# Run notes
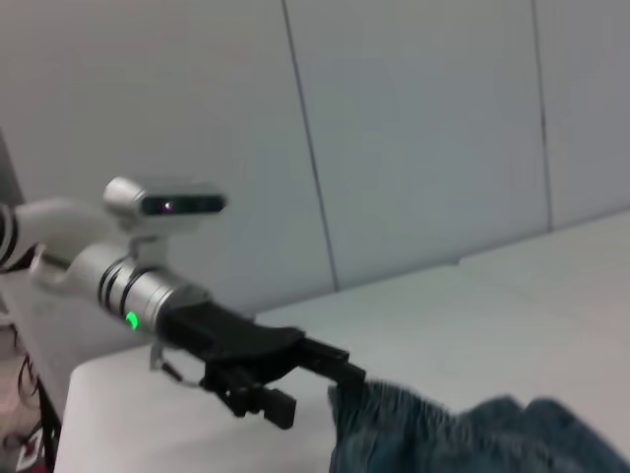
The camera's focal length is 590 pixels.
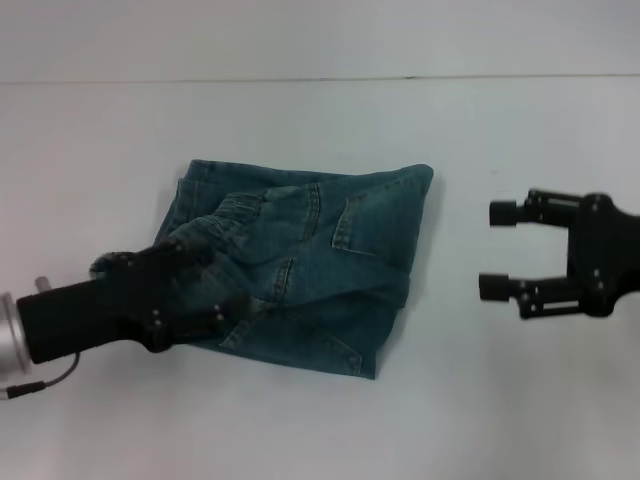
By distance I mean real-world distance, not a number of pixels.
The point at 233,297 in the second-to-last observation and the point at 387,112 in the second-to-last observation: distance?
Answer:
36.2cm
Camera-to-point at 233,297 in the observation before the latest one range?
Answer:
90.5cm
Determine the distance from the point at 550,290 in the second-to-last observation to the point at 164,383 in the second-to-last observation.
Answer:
51.1cm
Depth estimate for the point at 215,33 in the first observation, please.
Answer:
80.1cm
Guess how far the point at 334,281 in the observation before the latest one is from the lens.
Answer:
94.3cm
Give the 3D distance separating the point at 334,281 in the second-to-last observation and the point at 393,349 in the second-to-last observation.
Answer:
24.9cm
